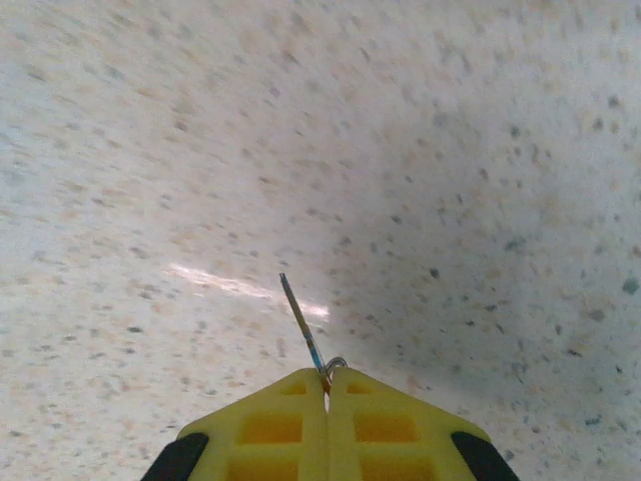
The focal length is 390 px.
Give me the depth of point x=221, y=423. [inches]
Somewhere near 2.6in.
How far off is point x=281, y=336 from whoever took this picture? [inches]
Its depth is about 4.8in.
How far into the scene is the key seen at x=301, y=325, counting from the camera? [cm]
Its depth is about 12.0cm.
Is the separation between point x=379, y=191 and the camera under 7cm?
No.
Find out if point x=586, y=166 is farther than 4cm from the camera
Yes.
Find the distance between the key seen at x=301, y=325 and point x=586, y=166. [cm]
The distance is about 8.6cm.
